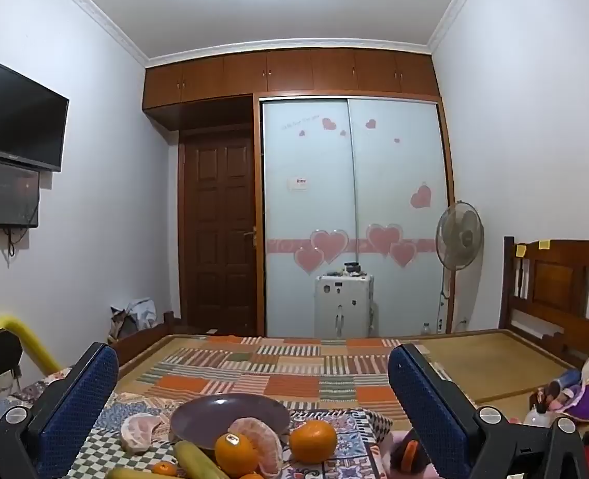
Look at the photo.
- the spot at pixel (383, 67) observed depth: 2.4 m
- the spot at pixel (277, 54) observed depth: 2.4 m
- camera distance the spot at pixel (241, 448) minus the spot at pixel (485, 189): -1.5 m
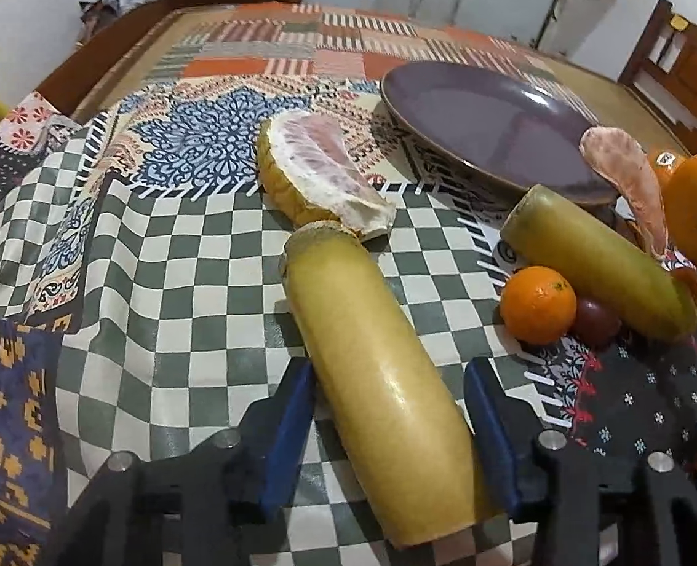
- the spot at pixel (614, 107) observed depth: 1.0 m
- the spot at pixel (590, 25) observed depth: 1.4 m
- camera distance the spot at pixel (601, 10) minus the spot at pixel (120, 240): 1.1 m
